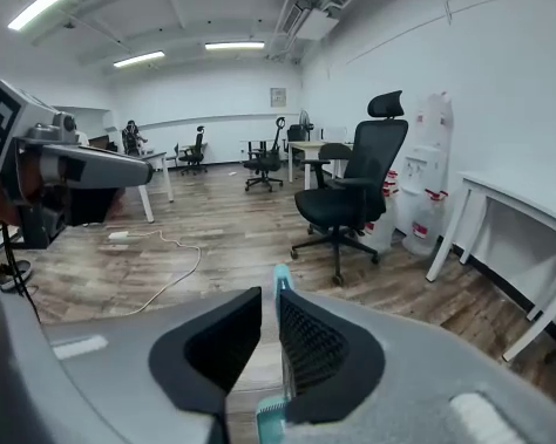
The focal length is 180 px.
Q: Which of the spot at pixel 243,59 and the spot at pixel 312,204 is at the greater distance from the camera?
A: The farther one is the spot at pixel 243,59.
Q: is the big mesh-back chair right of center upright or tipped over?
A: upright
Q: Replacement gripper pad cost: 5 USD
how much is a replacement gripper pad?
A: A replacement gripper pad costs 5 USD.
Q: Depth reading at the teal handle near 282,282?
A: 0.8 ft from the camera.
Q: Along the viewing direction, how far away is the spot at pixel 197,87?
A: The depth is 12.1 ft.
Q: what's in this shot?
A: A gripper holding a teal item in an office-like room with white walls, wood-look flooring, black office chairs and white tables.
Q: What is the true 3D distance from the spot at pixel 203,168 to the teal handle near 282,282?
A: I get 16.1 ft.
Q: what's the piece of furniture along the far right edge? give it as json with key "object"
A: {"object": "white table"}
